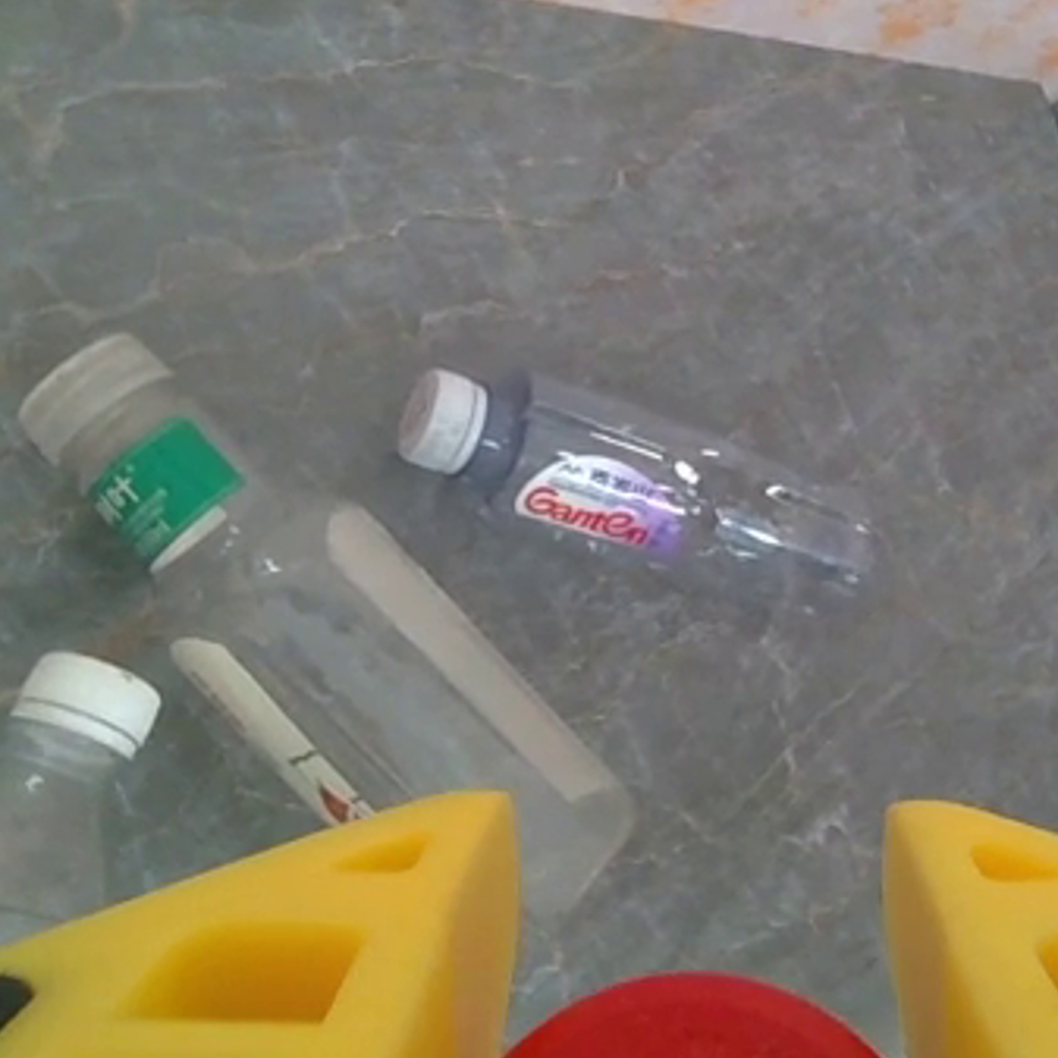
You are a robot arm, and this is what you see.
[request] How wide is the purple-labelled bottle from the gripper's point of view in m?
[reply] About 0.050 meters.
